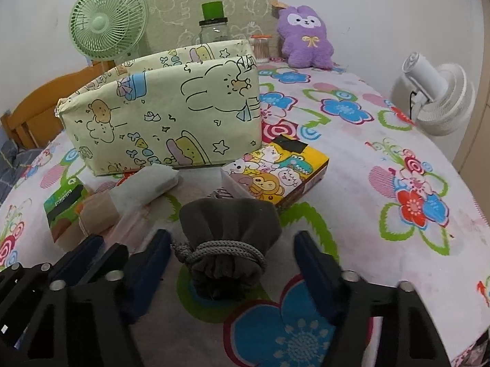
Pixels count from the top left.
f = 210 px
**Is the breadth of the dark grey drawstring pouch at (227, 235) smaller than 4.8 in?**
yes

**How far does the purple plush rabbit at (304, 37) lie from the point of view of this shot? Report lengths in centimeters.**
41.0 cm

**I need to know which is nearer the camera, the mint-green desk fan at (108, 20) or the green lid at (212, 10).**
the mint-green desk fan

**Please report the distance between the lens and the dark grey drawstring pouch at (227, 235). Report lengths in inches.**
4.0 in

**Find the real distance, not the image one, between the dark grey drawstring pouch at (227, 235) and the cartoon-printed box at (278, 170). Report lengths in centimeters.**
6.7 cm

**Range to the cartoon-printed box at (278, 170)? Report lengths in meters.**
0.147 m

